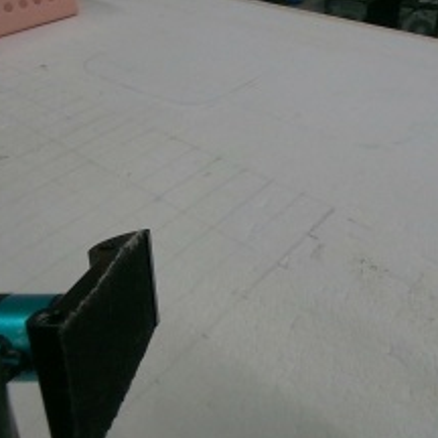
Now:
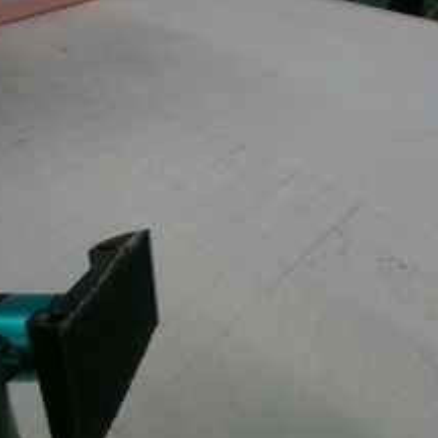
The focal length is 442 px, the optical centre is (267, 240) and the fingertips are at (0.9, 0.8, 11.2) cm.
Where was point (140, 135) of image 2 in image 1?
[120, 149]
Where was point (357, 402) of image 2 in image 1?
[330, 397]
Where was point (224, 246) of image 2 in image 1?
[202, 253]
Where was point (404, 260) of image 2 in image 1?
[375, 261]
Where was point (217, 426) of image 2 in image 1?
[198, 425]
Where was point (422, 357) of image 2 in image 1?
[392, 353]
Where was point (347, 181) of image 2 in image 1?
[321, 188]
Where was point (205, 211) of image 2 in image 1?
[184, 220]
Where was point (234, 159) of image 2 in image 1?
[211, 169]
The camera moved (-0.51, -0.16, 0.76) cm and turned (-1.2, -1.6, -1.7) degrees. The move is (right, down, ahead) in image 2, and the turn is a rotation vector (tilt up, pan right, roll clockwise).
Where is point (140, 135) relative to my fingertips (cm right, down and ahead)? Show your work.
Match in image 1: (120, 149)
Lens distortion: small
With the camera's turn undone = (120, 149) rotated by (1.2, 1.6, 1.7) degrees = (136, 136)
Parallax in x = 136 − 140 = -4 px, too small to triangulate
Estimated depth ≈ 25.9 cm
Right of the camera = (x − centre x) × depth / focal length = (140 − 267) × 25.9 / 442 = -7.4 cm
Down from the camera = (y − centre y) × depth / focal length = (135 − 240) × 25.9 / 442 = -6.2 cm
Offset = (right, down, depth) − fingertips = (-7.4, -6.2, 25.9) − (0.9, 0.8, 11.2) = (-8.3, -7.0, 14.7) cm
Between the fingers? no
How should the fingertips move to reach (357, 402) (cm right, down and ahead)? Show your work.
Match in image 1: (330, 397)
Lens distortion: small
With the camera's turn undone = (330, 397) rotated by (1.2, 1.6, 1.7) degrees = (338, 389)
Parallax in x = 338 − 357 = -19 px
Pixels from centre = 338 − 267 = 71 px
Depth = (focal length × move right − pixels from centre × move ahead) / parallax = (442 × (-0.51) − 71 × 0.76) / (-19) = (-225.42 − 53.96) / (-19) = -279.38 / (-19) = 14.7 cm
Right of the camera = (x − centre x) × depth / focal length = (357 − 267) × 14.7 / 442 = 3.0 cm
Down from the camera = (y − centre y) × depth / focal length = (402 − 240) × 14.7 / 442 = 5.4 cm
Offset = (right, down, depth) − fingertips = (3.0, 5.4, 14.7) − (0.9, 0.8, 11.2) = (2.1, 4.6, 3.5) cm
Between the fingers? no
